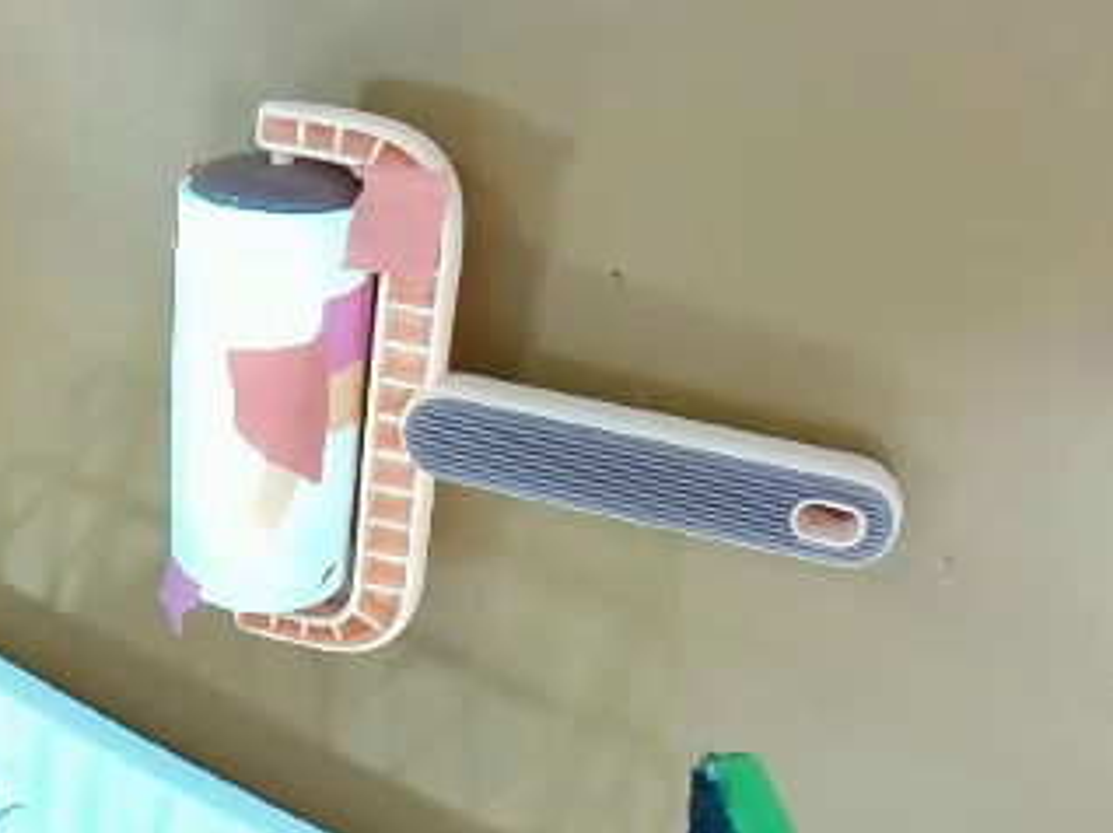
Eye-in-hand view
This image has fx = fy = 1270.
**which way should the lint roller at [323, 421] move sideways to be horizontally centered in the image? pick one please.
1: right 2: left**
1: right

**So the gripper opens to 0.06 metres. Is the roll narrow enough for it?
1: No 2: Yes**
2: Yes

